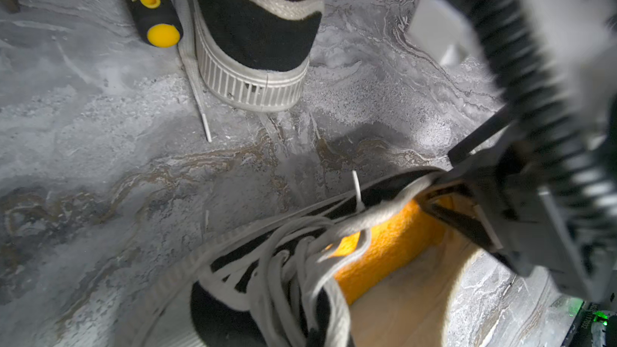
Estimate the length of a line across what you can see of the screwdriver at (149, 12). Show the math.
Actual size ≈ 2.5 cm
Opposite edges: (133, 20), (173, 3)
Size in pixels = √((173 - 133)² + (20 - 3)²) = 43 px
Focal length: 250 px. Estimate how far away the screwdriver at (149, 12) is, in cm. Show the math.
Depth = focal length × actual size / size in pixels = 250 × 2.5 / 43 = 14.5 cm
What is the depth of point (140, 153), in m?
0.16
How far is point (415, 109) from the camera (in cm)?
26.2
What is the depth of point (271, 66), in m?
0.15
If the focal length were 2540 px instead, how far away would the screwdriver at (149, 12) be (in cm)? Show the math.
Depth = focal length × actual size / size in pixels = 2540 × 2.5 / 43 = 147.7 cm
